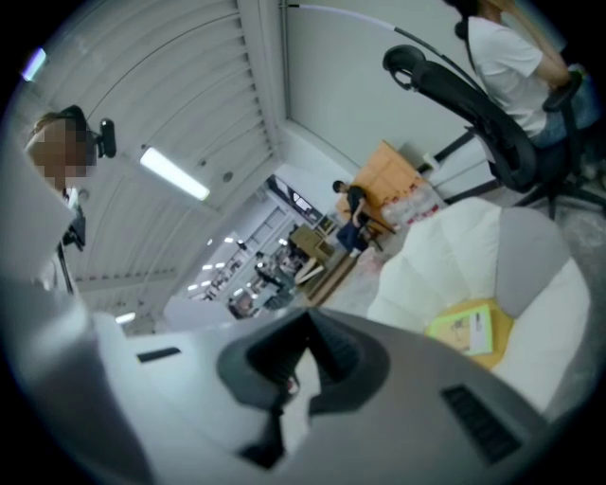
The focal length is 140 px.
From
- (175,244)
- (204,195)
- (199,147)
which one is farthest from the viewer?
(175,244)

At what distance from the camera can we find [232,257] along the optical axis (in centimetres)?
493.3

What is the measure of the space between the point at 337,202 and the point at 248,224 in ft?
12.127

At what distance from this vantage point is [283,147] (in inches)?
94.99

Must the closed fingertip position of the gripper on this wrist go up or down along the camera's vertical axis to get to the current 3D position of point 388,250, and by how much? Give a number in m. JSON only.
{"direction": "down", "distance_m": 0.084}

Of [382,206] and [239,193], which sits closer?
[382,206]

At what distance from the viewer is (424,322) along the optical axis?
44.1cm

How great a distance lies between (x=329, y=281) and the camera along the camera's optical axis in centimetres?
227.0

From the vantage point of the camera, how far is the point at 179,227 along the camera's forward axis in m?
1.938

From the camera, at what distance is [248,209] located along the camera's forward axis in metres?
5.119

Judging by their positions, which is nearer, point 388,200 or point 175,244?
point 388,200

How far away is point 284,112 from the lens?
1711 mm

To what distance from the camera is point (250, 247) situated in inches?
198.44

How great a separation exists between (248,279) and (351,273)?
417.3cm

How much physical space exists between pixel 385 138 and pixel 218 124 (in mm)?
1991

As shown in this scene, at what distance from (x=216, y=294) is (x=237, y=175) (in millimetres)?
4728

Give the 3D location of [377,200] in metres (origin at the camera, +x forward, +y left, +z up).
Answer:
(1.736, -0.925, 0.519)

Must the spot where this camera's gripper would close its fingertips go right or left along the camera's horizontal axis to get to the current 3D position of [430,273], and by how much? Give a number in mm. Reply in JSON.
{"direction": "right", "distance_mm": 476}

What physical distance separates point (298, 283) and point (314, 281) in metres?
0.320

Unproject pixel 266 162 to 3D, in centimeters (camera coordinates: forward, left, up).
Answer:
(280.1, 88.5, 167.3)

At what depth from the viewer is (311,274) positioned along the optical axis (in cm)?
264.9

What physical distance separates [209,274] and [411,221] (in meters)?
6.201

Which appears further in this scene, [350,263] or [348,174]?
[350,263]

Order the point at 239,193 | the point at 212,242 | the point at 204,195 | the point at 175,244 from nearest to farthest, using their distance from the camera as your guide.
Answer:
the point at 204,195, the point at 175,244, the point at 239,193, the point at 212,242

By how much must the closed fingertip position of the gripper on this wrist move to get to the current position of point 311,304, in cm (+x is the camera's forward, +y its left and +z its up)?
(207.9, -8.3, -100.4)

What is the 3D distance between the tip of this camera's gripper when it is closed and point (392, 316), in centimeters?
60.6

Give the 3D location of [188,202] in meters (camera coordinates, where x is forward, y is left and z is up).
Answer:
(1.767, 1.809, 0.570)
